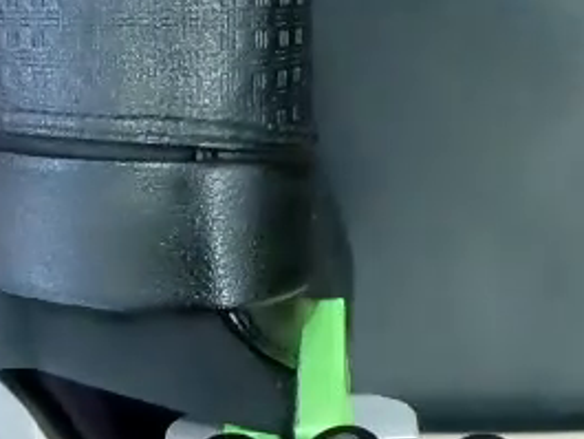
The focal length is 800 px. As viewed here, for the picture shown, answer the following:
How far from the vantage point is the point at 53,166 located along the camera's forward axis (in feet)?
0.34

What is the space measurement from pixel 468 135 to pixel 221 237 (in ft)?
0.45

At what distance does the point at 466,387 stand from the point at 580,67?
119mm

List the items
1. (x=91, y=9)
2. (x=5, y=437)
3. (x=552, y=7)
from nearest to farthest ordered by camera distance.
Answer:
(x=91, y=9), (x=552, y=7), (x=5, y=437)

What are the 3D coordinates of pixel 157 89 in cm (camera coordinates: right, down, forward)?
(-1.7, -1.7, 10.1)

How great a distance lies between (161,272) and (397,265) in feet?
0.50

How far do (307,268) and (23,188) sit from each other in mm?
45

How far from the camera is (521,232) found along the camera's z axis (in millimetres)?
243

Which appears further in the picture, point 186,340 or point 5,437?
point 5,437

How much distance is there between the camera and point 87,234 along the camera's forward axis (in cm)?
10.5

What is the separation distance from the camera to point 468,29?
8.38 inches

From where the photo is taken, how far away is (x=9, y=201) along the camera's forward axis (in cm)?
10.5

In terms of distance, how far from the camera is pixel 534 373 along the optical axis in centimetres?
26.9

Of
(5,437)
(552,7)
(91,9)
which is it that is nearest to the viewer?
(91,9)

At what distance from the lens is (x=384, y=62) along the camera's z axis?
0.722ft

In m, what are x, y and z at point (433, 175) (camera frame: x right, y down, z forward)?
(0.042, -0.013, 0.236)

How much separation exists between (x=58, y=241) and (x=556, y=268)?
0.606ft

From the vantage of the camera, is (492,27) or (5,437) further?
(5,437)

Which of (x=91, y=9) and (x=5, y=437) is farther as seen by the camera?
(x=5, y=437)

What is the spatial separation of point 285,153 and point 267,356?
32 millimetres

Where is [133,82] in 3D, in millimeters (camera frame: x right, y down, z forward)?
(-20, -17, 100)

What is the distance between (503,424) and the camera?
0.920 feet

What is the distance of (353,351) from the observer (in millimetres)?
270
